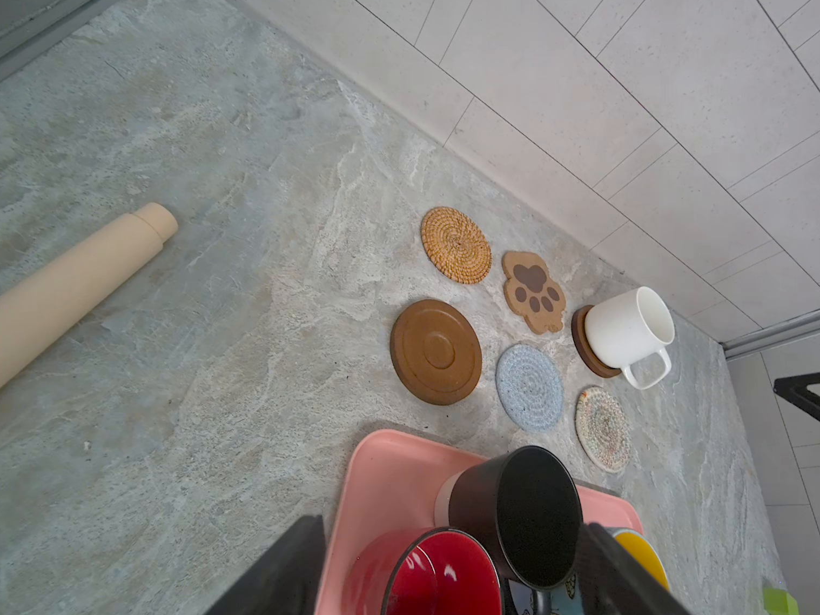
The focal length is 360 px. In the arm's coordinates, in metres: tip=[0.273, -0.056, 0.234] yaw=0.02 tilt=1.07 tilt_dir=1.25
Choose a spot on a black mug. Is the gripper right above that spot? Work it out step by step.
Black mug: pixel (513, 501)
Spot straight below the gripper: (280, 543)
Error right in the image ≈ 0.180 m
Error up in the image ≈ 0.027 m
Image right, in the arm's axes = (cos(yaw), sin(yaw)) = (cos(0.02), sin(0.02)) = (1.000, 0.020)
Image up, in the arm's axes = (-sin(yaw), cos(yaw)) = (-0.020, 1.000)
Move = error right · image right + error up · image up = 0.180 · (1.000, 0.020) + 0.027 · (-0.020, 1.000) = (0.179, 0.031) m
Target = tip + move = (0.273, -0.056) + (0.179, 0.031) = (0.452, -0.025) m
Length of the move = √(0.179² + 0.031²) = 0.182 m
Lined up (within 0.02 m)? 0.182 ≥ 0.02, so no
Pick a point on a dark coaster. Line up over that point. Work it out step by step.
Dark coaster: pixel (434, 343)
Spot straight below the gripper: (280, 543)
Error right in the image ≈ 0.117 m
Error up in the image ≈ 0.174 m
Image right, in the arm's axes = (cos(yaw), sin(yaw)) = (cos(0.02), sin(0.02)) = (1.000, 0.020)
Image up, in the arm's axes = (-sin(yaw), cos(yaw)) = (-0.020, 1.000)
Move = error right · image right + error up · image up = 0.117 · (1.000, 0.020) + 0.174 · (-0.020, 1.000) = (0.114, 0.176) m
Target = tip + move = (0.273, -0.056) + (0.114, 0.176) = (0.387, 0.120) m
Length of the move = √(0.114² + 0.176²) = 0.210 m
Lined up before moving (within 0.02 m)? 0.210 ≥ 0.02, so no
